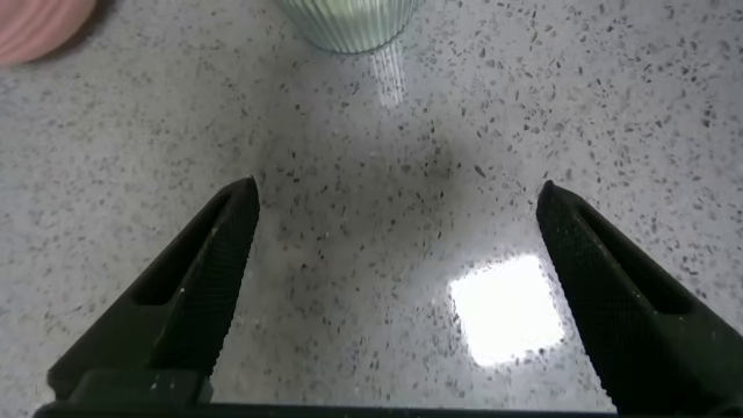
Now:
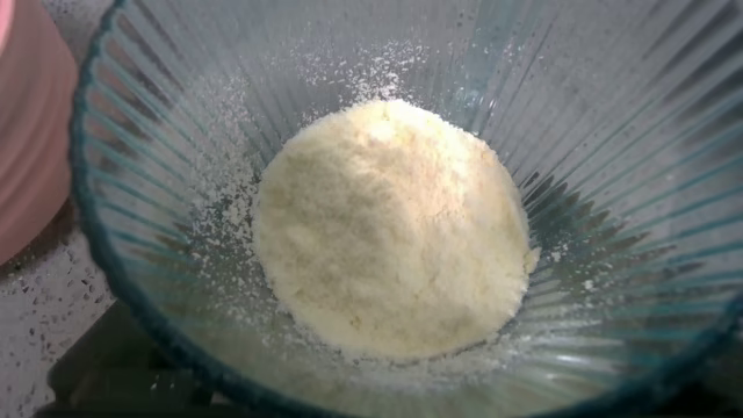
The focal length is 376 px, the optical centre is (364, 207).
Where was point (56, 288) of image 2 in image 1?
[123, 41]
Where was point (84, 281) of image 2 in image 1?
[140, 33]
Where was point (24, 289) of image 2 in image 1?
[103, 45]
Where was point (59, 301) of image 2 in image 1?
[129, 49]
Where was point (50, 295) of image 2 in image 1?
[121, 46]
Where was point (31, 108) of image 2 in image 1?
out of view
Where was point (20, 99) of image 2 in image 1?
out of view
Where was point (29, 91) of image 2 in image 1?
out of view
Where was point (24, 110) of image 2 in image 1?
out of view
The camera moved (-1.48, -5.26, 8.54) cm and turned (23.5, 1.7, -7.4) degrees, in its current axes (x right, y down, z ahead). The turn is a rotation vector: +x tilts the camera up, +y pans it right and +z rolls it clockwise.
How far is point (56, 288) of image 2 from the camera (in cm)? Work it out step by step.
Same point in image 1: (123, 41)
Lens distortion: small
With the camera's turn undone = (123, 41) rotated by (-23.5, -1.7, 7.4) degrees = (144, 176)
Shift in y = 176 - 288 = -112 px
Pixels from centre = 176 - 207 = -31 px
Depth = (focal length · move down - pixels from centre · move ahead) / shift = (376 · (-5.26) - (-31) · 8.54) / (-112) = (-1977.76 - (-264.74)) / (-112) = -1713.02 / (-112) = 15.3 cm
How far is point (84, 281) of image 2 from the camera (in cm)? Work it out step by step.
Same point in image 1: (140, 33)
Lens distortion: small
With the camera's turn undone = (140, 33) rotated by (-23.5, -1.7, 7.4) degrees = (162, 172)
Shift in y = 172 - 281 = -109 px
Pixels from centre = 172 - 207 = -35 px
Depth = (focal length · move down - pixels from centre · move ahead) / shift = (376 · (-5.26) - (-35) · 8.54) / (-109) = (-1977.76 - (-298.9)) / (-109) = -1678.86 / (-109) = 15.4 cm
